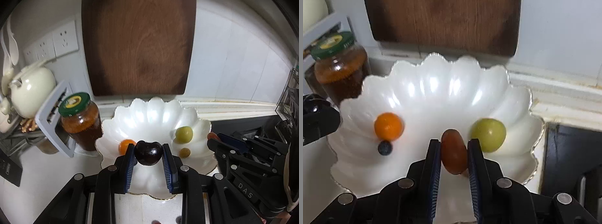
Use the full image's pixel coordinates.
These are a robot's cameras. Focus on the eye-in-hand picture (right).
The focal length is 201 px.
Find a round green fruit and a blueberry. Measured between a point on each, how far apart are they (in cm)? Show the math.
Round green fruit: at (489, 131), depth ~ 24.3 cm
Blueberry: at (385, 147), depth ~ 26.9 cm
Difference in the image plane ~ 14.5 cm
Depth difference = 26.9 - 24.3 = 2.6 cm
Total distance = sqrt(difference in the image plane**2 + depth difference**2) = sqrt(14.5**2 + 2.6**2) = 14.7 cm
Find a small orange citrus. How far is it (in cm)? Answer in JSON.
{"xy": [388, 125], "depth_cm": 27.8}
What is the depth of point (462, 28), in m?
0.284
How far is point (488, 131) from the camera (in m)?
0.243
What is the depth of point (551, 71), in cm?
31.0
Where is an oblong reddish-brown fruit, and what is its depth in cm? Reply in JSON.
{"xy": [453, 152], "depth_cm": 11.6}
